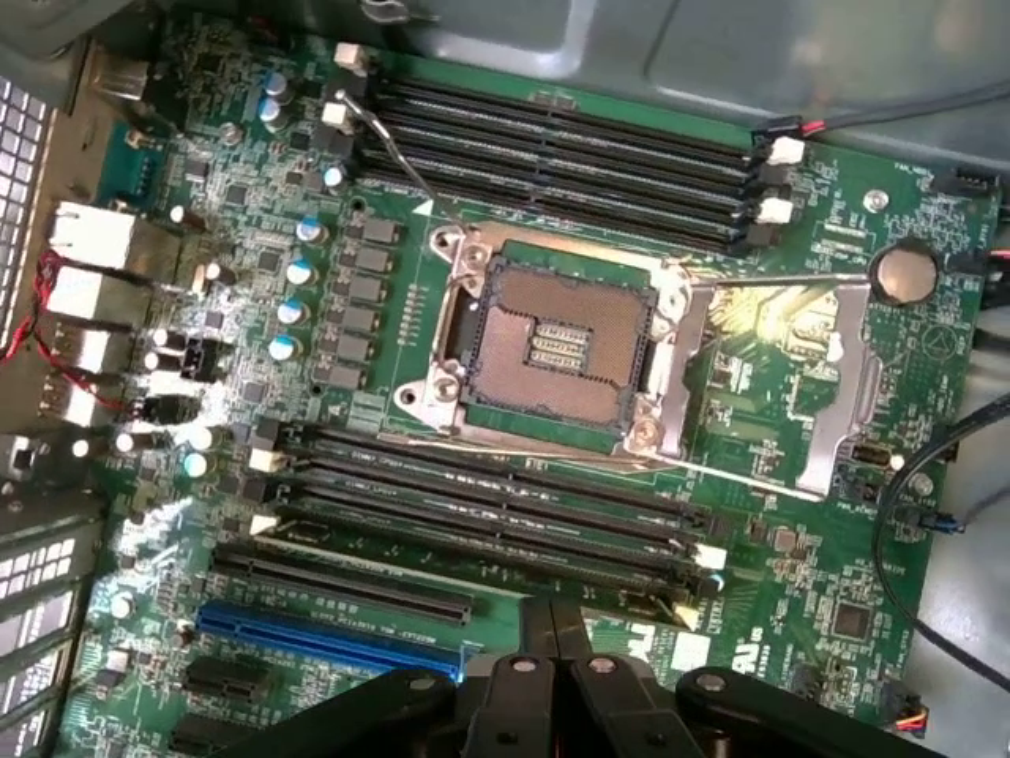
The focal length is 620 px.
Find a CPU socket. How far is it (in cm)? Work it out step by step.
Pixel: (543, 349)
Opposite edges: (478, 328), (642, 362)
Apparent size = sqrt((642 - 478)^2 + (362 - 328)^2) = 167 px
Physical size ≈ 5.9 cm
Distance = focal length * physical size / apparent size = 620 * 5.9 / 167 = 21.9 cm
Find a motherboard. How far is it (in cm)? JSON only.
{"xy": [835, 555], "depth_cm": 21.8}
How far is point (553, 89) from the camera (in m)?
0.221
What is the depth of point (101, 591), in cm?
21.9
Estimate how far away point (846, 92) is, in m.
0.192
